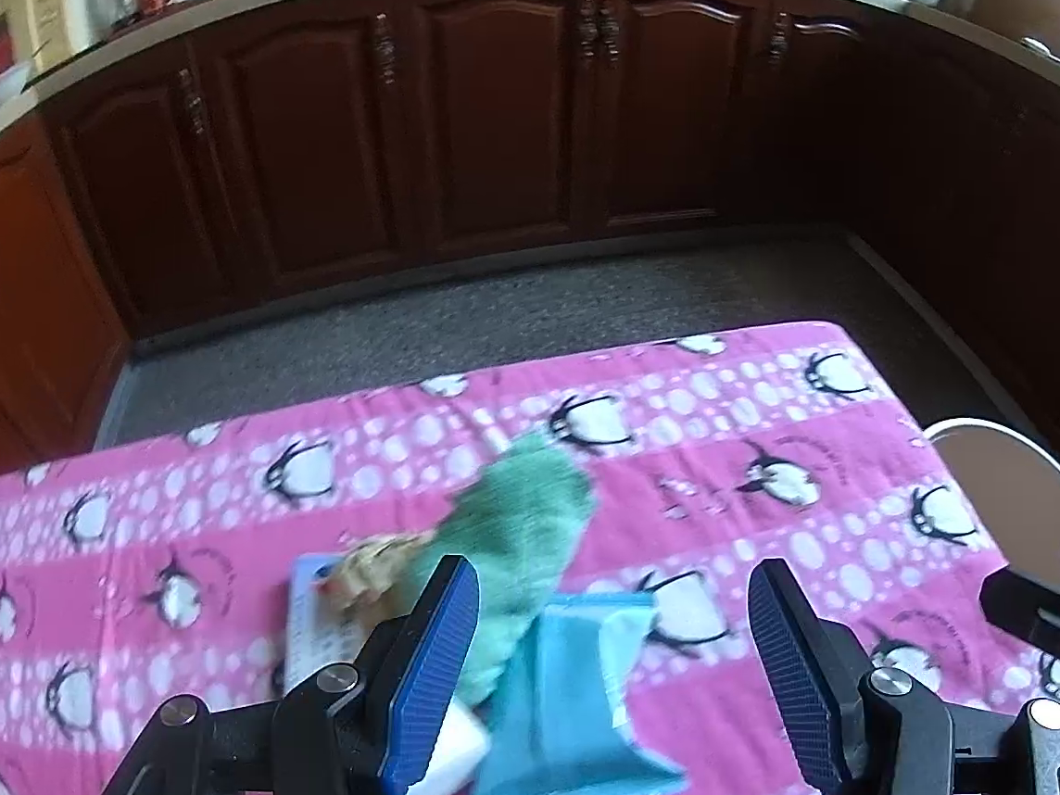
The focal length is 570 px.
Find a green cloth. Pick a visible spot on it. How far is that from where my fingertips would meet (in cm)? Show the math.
Where the fingertips would meet: pixel (611, 584), depth ≈ 13.1 cm
Green cloth: pixel (519, 521), depth ≈ 24.1 cm
Ahead = object depth − fingertip depth = 24.1 − 13.1 = 11.0 cm
Right of the fingertips ≈ -3.9 cm
Down from the fingertips ≈ 0.2 cm
Distance = √(ahead² + right² + down²) = √(11.0² + (-3.9)² + 0.2²) = 11.7 cm
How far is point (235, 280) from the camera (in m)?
1.059
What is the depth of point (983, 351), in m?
1.168
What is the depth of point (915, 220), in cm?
126.2
